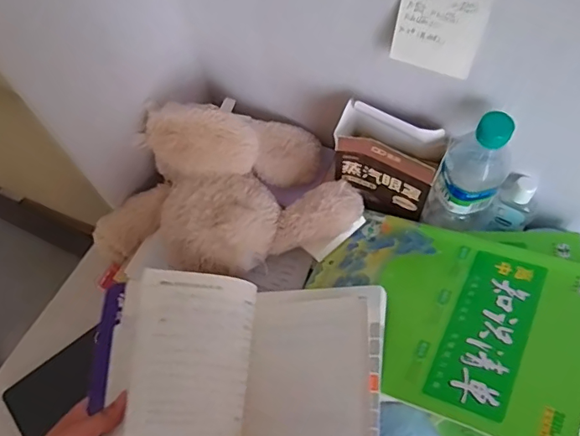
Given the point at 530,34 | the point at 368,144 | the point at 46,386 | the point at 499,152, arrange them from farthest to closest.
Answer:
1. the point at 46,386
2. the point at 368,144
3. the point at 499,152
4. the point at 530,34

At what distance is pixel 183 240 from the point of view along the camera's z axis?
55.5cm

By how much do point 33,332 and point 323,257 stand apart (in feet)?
1.256

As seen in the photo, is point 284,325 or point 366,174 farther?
point 366,174

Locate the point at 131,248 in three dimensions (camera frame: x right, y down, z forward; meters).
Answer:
(-0.200, 0.039, 0.634)

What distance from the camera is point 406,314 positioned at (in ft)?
1.644

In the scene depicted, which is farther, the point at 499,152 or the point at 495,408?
the point at 499,152

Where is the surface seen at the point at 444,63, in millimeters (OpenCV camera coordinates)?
(140, -140, 454)

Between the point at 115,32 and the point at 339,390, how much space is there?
0.466 m

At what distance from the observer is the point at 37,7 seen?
1.696ft

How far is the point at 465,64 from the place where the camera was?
44.6 cm

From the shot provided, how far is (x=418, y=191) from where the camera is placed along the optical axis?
1.837 feet

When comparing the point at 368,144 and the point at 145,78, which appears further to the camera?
the point at 145,78

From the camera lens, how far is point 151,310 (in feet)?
1.551

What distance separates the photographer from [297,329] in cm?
51.1

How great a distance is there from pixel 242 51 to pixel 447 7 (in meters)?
0.312

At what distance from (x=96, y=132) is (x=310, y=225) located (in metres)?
0.310

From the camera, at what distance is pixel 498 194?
572mm

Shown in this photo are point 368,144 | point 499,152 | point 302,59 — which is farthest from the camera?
point 302,59

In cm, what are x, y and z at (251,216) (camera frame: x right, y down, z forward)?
(-4.1, -0.1, 53.5)

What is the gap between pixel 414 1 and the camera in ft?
1.431

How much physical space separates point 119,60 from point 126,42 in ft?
0.079

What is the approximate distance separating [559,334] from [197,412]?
345 mm
